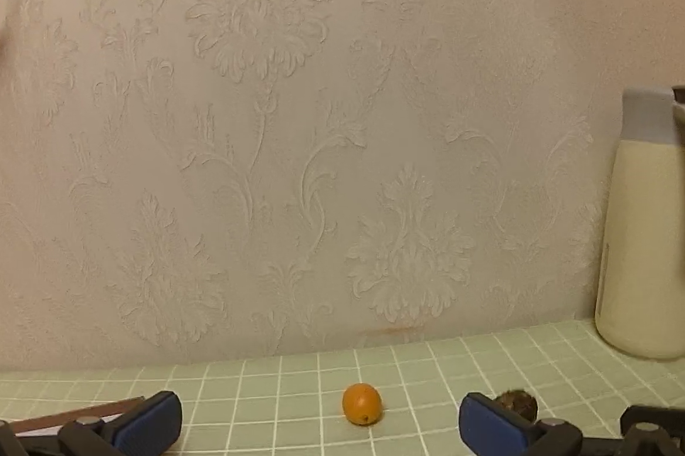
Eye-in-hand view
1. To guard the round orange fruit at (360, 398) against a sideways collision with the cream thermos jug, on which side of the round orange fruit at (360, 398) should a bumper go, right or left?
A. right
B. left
A
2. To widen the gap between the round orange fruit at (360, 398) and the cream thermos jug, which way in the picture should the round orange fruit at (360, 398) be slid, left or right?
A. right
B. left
B
